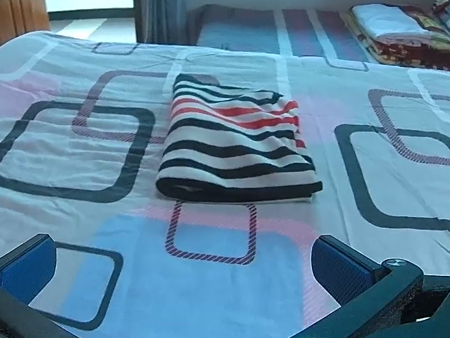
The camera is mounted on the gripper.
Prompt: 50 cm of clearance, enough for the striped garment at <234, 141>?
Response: Yes

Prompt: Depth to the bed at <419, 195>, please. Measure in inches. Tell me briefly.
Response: The z-distance from the camera to the bed at <419, 195> is 20.0 in.

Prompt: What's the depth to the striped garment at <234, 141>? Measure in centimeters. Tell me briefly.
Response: From the viewpoint of this photo, the striped garment at <234, 141> is 55.2 cm away.

